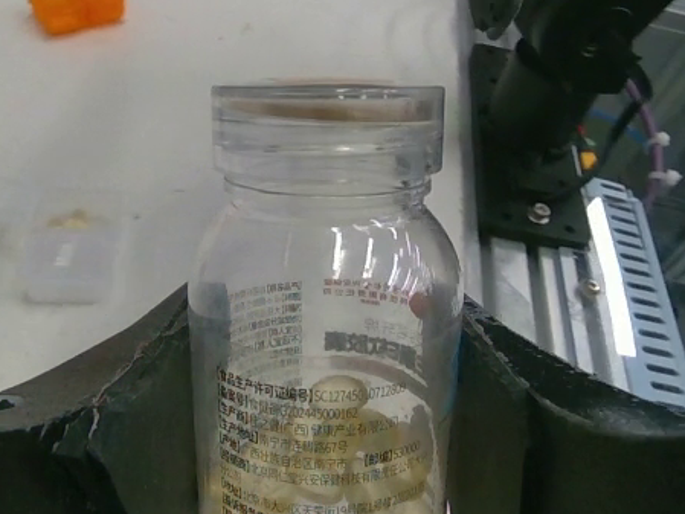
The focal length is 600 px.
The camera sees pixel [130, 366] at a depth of 90mm.
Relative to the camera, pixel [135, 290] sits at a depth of 296mm.
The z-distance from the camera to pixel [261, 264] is 96mm.
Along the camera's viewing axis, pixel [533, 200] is 380mm out.
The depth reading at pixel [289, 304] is 95mm.
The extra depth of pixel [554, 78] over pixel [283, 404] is 253mm.
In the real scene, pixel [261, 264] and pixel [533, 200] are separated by 317mm, point to point.
